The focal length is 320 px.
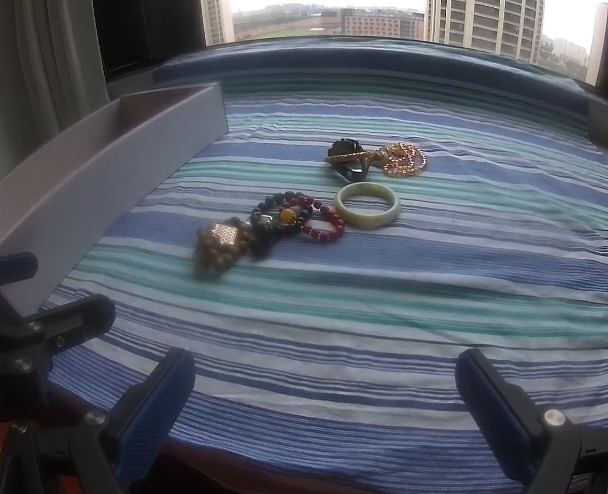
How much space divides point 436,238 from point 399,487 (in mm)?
251

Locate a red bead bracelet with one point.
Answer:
(327,215)

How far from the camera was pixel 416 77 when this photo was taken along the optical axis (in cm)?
65.2

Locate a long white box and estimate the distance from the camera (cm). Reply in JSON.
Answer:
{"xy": [96, 188], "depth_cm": 34.9}

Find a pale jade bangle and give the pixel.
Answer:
(367, 205)

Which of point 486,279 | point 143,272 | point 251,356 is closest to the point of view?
point 251,356

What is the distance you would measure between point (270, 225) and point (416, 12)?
793mm

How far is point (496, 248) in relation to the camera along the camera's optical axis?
12.07 inches

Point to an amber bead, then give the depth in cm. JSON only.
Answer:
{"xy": [290, 215], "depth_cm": 34.3}

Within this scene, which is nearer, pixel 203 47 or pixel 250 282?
pixel 250 282

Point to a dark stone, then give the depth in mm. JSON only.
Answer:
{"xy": [345, 147], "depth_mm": 426}

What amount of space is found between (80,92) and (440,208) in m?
1.04

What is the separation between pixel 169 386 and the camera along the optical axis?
0.09 meters

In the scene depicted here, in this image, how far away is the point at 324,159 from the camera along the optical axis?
1.532ft

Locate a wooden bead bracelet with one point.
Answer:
(221, 245)

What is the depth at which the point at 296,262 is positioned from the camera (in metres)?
0.32

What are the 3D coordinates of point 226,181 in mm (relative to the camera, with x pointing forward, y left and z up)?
(442, 112, 93)

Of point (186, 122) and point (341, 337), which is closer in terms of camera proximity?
point (341, 337)

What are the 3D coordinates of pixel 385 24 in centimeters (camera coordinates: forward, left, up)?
(71.9, -21.9, 63.3)

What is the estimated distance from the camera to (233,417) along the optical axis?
203 mm

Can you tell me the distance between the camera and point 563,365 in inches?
7.63

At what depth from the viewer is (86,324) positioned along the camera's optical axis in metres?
0.11

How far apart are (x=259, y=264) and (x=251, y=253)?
19 millimetres
